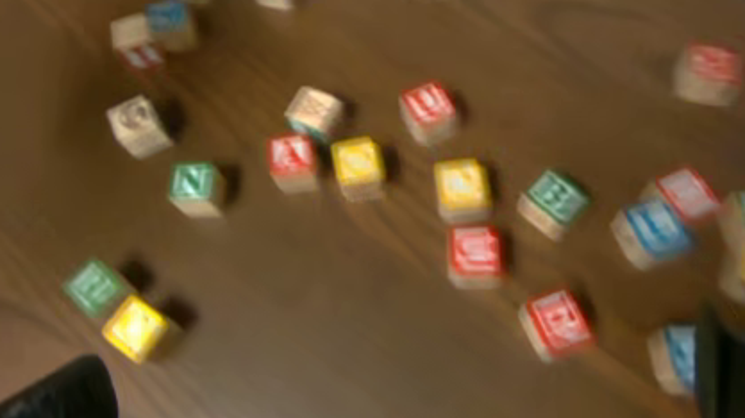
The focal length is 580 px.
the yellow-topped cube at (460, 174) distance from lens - 39.9 cm
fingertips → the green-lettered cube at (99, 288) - 35.0 cm
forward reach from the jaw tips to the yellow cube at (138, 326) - 22.7 cm
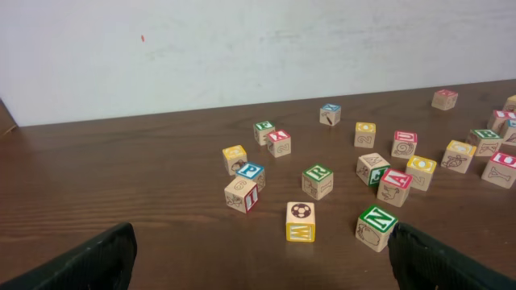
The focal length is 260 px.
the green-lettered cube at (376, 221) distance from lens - 26.3 cm
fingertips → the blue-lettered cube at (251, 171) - 25.1 cm
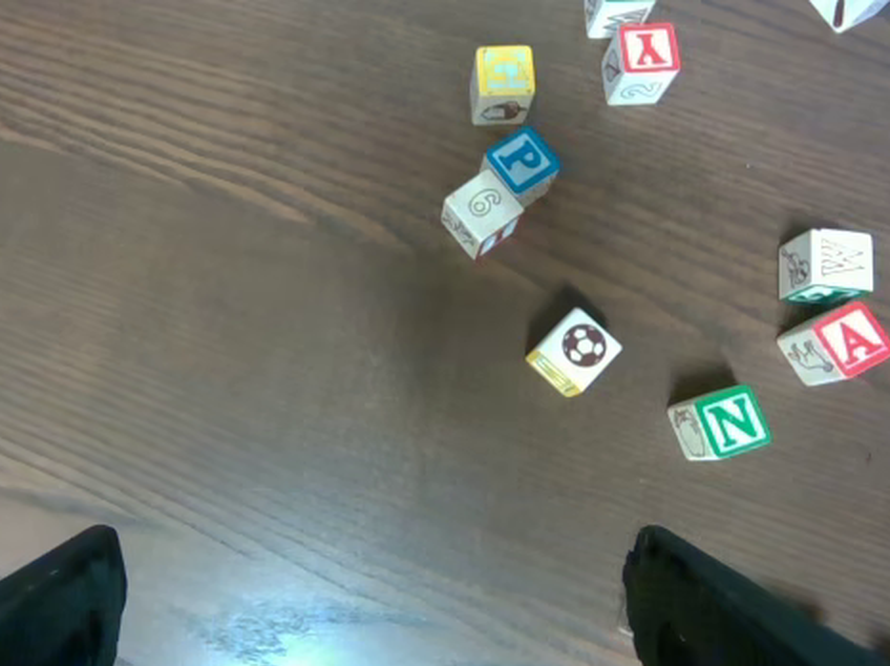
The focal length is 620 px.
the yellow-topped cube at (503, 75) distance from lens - 33.6 cm
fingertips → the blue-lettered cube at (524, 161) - 27.6 cm
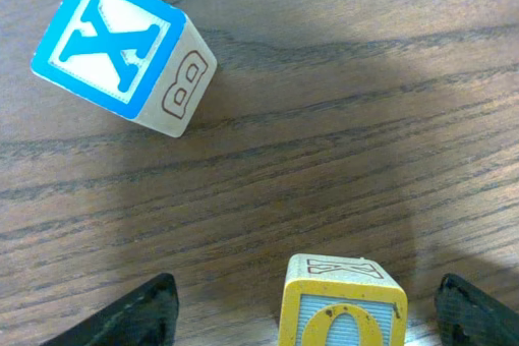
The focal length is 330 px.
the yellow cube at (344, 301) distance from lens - 8.1 cm
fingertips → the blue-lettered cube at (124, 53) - 8.0 cm
